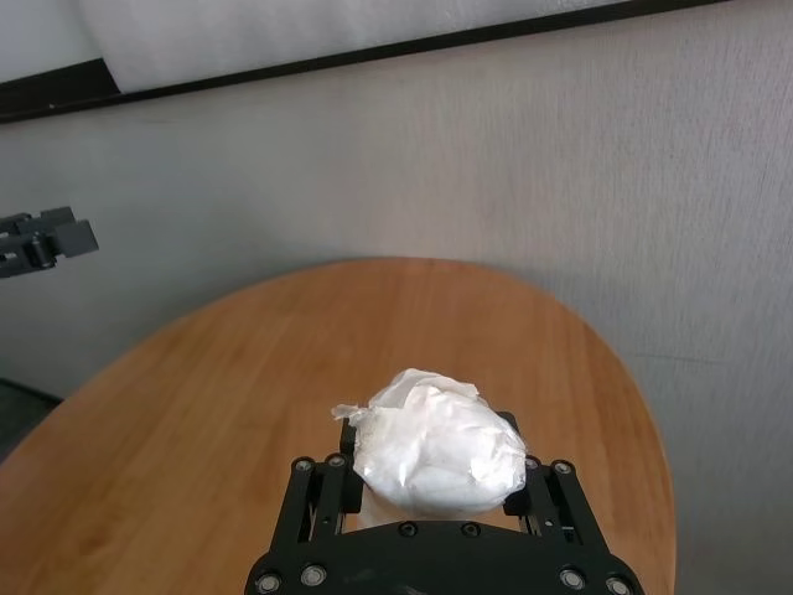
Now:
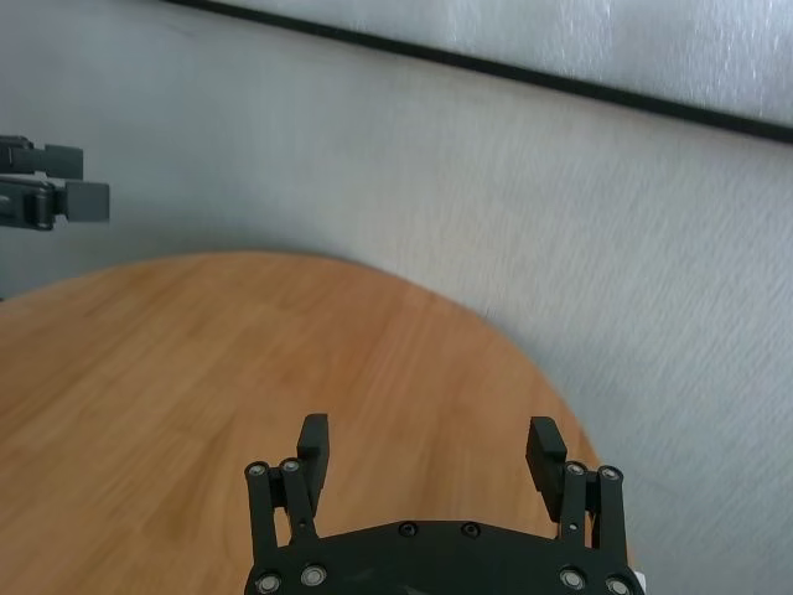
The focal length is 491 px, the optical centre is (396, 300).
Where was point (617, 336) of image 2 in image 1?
[596, 235]
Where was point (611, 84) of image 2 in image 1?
[495, 24]
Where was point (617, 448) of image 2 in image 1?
[639, 338]
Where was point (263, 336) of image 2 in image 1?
[296, 339]
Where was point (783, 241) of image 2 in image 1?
[693, 96]
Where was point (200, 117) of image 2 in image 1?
[193, 184]
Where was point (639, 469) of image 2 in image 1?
[667, 349]
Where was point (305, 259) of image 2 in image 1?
[316, 270]
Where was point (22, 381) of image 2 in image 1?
[119, 430]
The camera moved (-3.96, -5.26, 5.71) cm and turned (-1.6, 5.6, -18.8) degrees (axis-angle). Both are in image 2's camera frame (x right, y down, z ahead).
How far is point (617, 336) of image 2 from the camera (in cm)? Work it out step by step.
Match in image 1: (596, 235)
Lens distortion: small
Corrected for the turn = (596, 235) rotated by (1.6, -5.6, 18.8) degrees = (555, 282)
Shift in x = 555 - 617 = -62 px
Pixels from centre = 555 - 396 = 159 px
Depth = (focal length * move right - pixels from centre * move ahead) / shift = (491 * (-3.96) - 159 * 5.71) / (-62) = (-1944.36 - 907.89) / (-62) = -2852.25 / (-62) = 46.0 cm
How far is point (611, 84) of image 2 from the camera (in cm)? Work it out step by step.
Match in image 1: (495, 24)
Lens distortion: small
Corrected for the turn = (495, 24) rotated by (1.6, -5.6, 18.8) degrees = (532, 51)
Shift in x = 532 - 611 = -79 px
Pixels from centre = 532 - 396 = 136 px
Depth = (focal length * move right - pixels from centre * move ahead) / shift = (491 * (-3.96) - 136 * 5.71) / (-79) = (-1944.36 - 776.56) / (-79) = -2720.92 / (-79) = 34.4 cm
